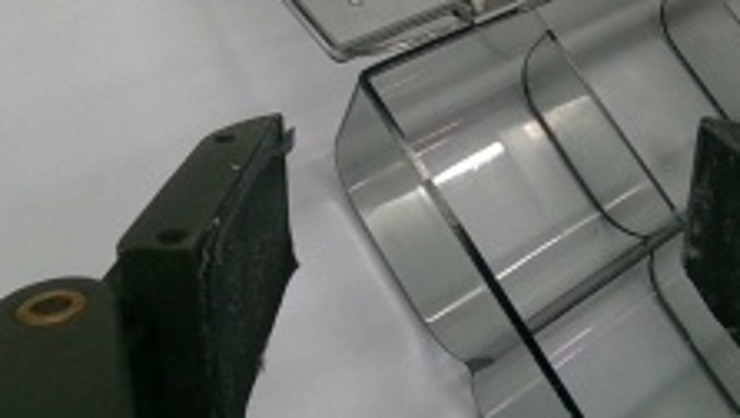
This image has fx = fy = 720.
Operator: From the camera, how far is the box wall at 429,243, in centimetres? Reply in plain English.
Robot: Looking through the camera, the box wall at 429,243 is about 14.6 centimetres away.
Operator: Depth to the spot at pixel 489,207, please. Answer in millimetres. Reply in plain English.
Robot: The camera is separated from the spot at pixel 489,207 by 185 millimetres.
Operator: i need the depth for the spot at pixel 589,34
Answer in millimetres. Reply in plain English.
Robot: The spot at pixel 589,34 appears at a camera distance of 210 millimetres.
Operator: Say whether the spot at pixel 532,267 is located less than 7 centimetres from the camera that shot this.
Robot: No.
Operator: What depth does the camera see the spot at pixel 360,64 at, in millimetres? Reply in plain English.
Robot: The distance between the lens and the spot at pixel 360,64 is 192 millimetres.
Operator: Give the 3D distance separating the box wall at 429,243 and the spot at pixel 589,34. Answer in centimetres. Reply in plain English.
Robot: Taking depth into account, the box wall at 429,243 and the spot at pixel 589,34 are 10.3 centimetres apart.
